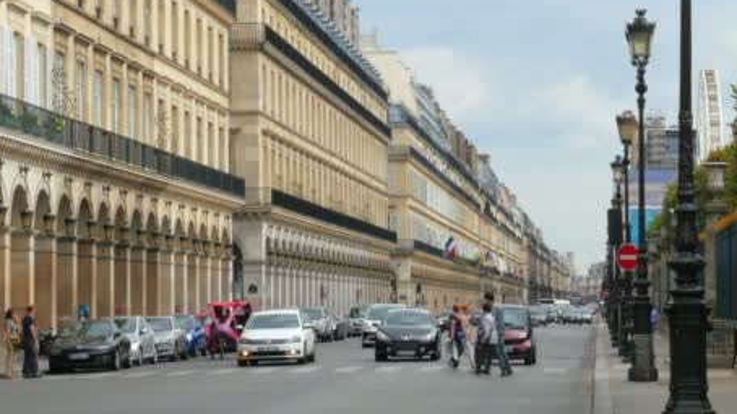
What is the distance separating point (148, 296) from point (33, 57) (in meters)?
17.6

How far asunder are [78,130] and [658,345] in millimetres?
23530

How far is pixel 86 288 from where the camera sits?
6435 centimetres

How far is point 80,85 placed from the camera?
209ft

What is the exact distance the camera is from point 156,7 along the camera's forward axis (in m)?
74.7

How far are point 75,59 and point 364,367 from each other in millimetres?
20168

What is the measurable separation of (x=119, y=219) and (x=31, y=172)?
12.2m

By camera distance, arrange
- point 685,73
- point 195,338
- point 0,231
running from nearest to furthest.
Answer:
1. point 685,73
2. point 0,231
3. point 195,338

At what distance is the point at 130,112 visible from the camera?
7064cm

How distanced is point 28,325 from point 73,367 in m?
3.86

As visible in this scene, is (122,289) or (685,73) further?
(122,289)

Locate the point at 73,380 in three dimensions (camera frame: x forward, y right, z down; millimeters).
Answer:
(42332, -6286, 3706)

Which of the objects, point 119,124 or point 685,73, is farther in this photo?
point 119,124

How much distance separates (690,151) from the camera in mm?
18406

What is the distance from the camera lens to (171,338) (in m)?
58.5

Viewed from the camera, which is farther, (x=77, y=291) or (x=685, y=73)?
(x=77, y=291)

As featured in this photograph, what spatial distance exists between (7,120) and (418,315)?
1239cm

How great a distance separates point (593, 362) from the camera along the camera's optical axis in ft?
169

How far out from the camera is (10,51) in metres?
55.8

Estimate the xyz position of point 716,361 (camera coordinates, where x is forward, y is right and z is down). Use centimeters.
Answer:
(4055, 715, 317)

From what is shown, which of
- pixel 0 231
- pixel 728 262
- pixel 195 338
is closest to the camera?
pixel 728 262

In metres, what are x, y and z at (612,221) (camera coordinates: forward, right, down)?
(58.14, 7.19, 0.43)

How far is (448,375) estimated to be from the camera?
4211 centimetres
